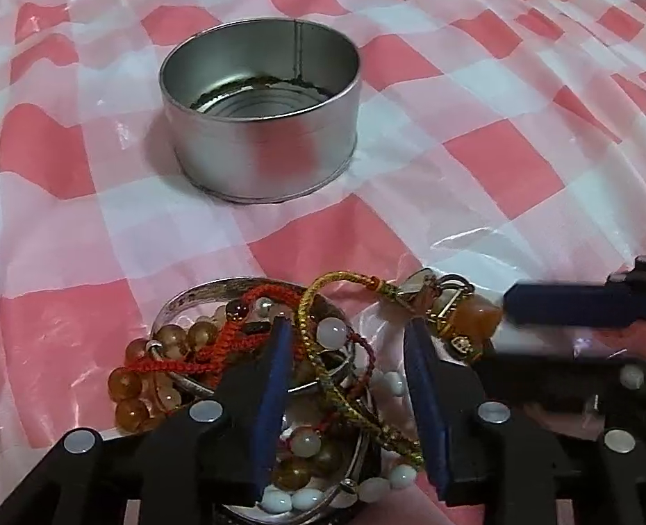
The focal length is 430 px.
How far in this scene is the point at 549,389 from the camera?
0.339 feet

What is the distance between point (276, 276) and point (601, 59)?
14.25 inches

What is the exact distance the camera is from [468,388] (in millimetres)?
87

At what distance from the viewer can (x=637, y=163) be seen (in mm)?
232

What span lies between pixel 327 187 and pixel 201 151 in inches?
2.46

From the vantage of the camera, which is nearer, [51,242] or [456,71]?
[51,242]

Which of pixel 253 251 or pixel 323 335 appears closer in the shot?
pixel 323 335

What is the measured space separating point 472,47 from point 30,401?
1.098 feet

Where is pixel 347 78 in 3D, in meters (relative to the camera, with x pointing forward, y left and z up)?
(0.204, -0.012, 0.094)

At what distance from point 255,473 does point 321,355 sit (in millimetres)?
67

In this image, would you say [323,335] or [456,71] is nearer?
[323,335]

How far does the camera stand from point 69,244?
0.154 m

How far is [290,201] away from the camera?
0.199 meters

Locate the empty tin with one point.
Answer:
(261, 119)

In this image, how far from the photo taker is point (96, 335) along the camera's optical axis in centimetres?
13.6

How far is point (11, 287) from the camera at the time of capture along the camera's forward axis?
0.127m

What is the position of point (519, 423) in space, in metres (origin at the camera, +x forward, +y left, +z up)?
(0.073, -0.037, -0.032)

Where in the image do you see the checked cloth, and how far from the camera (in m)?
(487, 160), 0.213 m

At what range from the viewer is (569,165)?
221 mm
